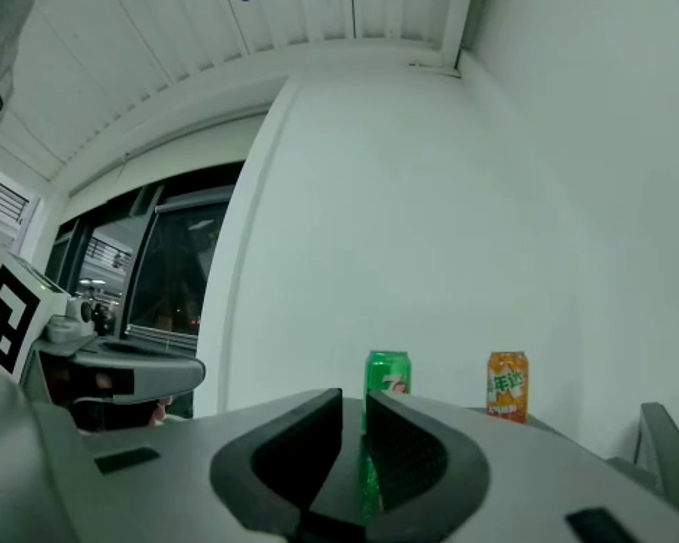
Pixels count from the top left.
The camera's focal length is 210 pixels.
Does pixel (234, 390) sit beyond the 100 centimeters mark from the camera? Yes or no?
no
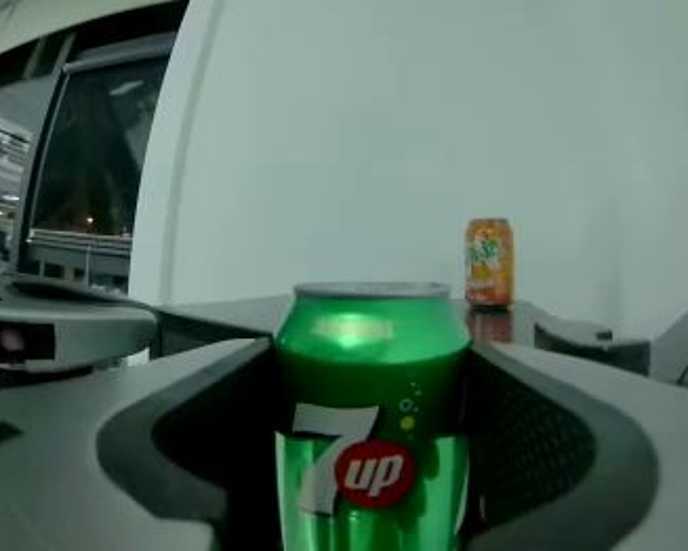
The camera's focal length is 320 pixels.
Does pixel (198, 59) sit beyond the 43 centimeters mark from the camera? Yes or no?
yes
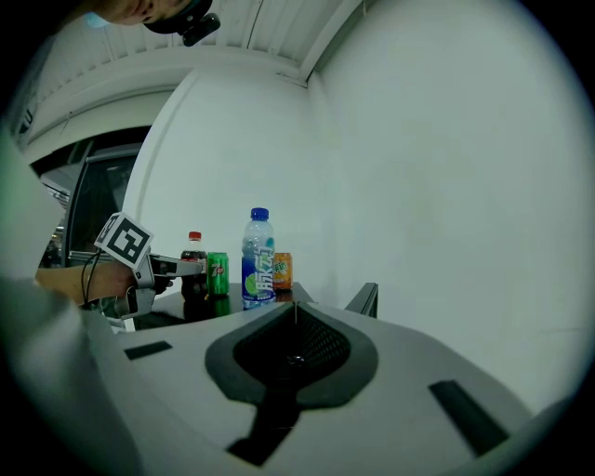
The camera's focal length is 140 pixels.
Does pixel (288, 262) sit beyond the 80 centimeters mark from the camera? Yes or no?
no
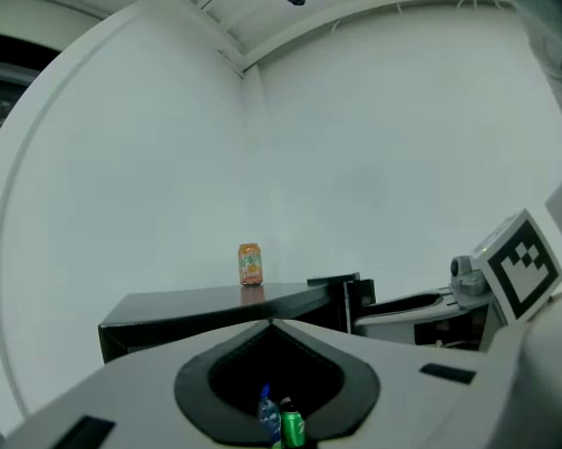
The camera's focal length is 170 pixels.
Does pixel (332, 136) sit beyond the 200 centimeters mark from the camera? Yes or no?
no
